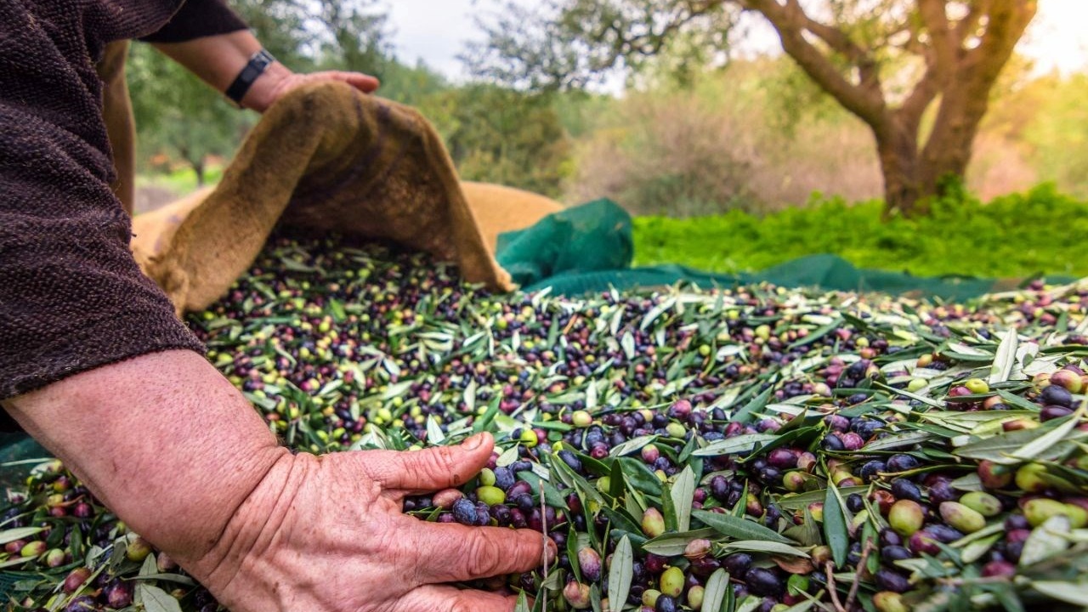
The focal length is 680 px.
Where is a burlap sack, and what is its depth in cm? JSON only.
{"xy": [325, 194], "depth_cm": 114.3}
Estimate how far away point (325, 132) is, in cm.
99.5
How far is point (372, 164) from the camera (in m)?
1.110
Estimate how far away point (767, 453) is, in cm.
58.6
